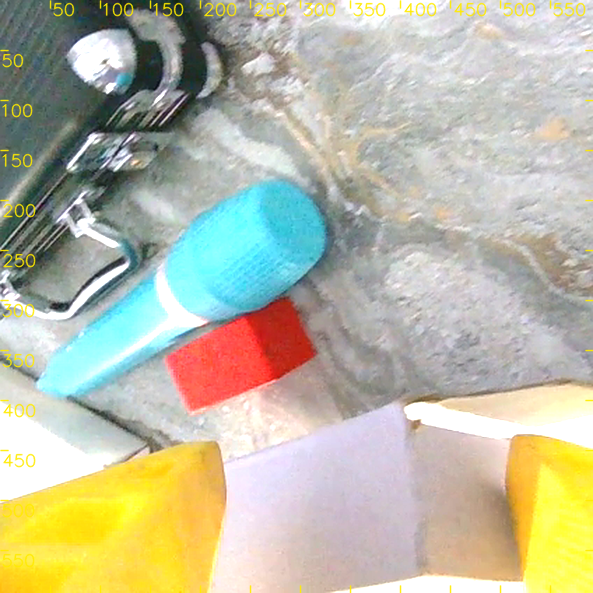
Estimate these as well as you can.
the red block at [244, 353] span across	2.9 cm.
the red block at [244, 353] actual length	6.7 cm.
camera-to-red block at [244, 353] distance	22.4 cm.
